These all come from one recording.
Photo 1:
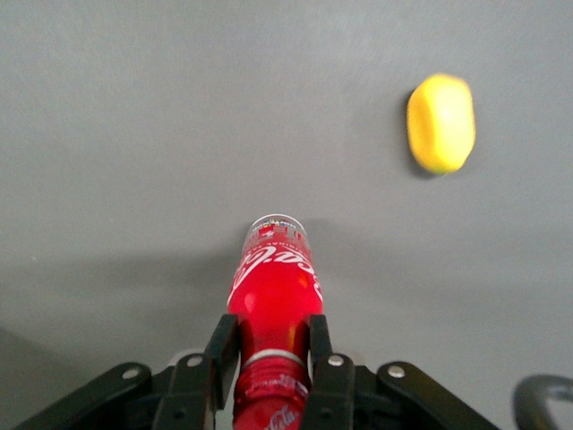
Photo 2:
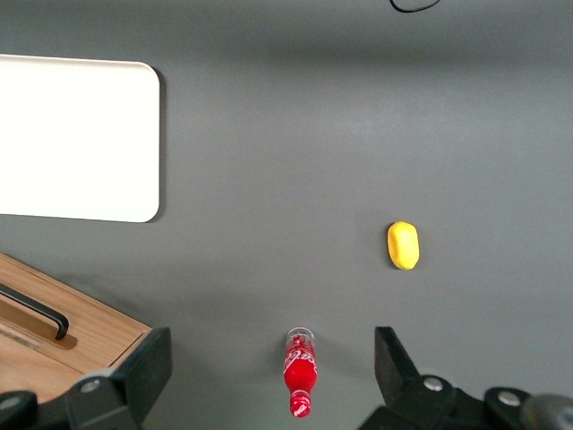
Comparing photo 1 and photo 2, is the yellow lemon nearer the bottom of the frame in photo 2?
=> Yes.
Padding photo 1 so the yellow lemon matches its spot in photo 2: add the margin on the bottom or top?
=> Top.
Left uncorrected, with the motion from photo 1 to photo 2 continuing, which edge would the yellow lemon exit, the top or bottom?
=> Bottom.
